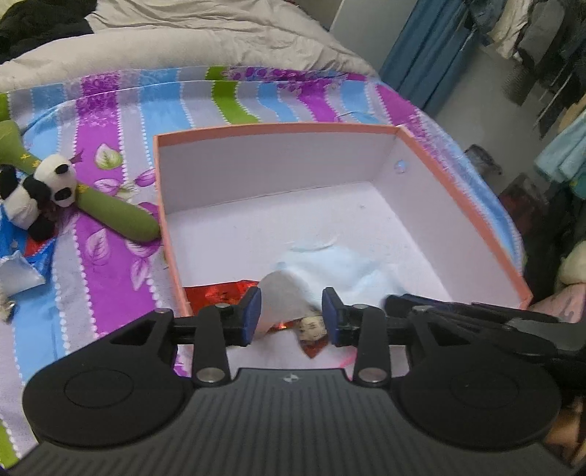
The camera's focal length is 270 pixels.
1. Say whether the spot at pixel (252, 56) is located less than 30 centimetres from the camera that shot this. Answer yes or no.
no
2. How far into the scene is the spot at pixel (490, 80), counting from the camera, in centimeters?
139.4 centimetres
3. Given the spot at pixel (500, 278) and the spot at pixel (80, 309), return the one closer to the camera.
the spot at pixel (80, 309)
4. Need to know if the spot at pixel (99, 233) is further from the camera than the spot at pixel (240, 311). Answer yes or no.
yes
5. What's the distance from my viewpoint to the spot at pixel (422, 115), in centimeters?
59.7 centimetres
6. Report the point-to-point distance between the spot at pixel (80, 309) and the spot at pixel (99, 233). Give it in centimeters.
9.4 centimetres
7. dist the spot at pixel (500, 278) to the spot at pixel (252, 56), in centimeters?
61.9 centimetres
8. Quick check: how far is the spot at pixel (422, 115) from the spot at pixel (490, 80), in centimeters?
161.0 centimetres
